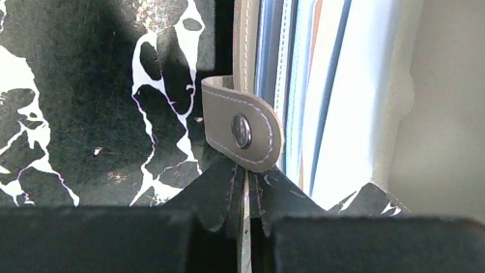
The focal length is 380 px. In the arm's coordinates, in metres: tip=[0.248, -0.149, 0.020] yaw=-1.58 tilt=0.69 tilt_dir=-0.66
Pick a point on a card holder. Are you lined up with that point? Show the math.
Card holder: pixel (473, 49)
Going straight down, the gripper lands at: (233, 133)
Gap right in the image ≈ 0.084 m
Gap up in the image ≈ 0.038 m
Image right, in the arm's axes = (cos(yaw), sin(yaw)) = (cos(-1.58), sin(-1.58)) = (-0.009, -1.000)
Image up, in the arm's axes = (-sin(yaw), cos(yaw)) = (1.000, -0.009)
Move = gap right × image right + gap up × image up = 0.084 × (-0.009, -1.000) + 0.038 × (1.000, -0.009) = (0.037, -0.084) m
New position = tip + move = (0.248, -0.149) + (0.037, -0.084) = (0.285, -0.233) m
Length of the move = √(0.037² + (-0.084)²) = 0.092 m
Lined up (within 0.02 m)? 0.092 ≥ 0.02, so no
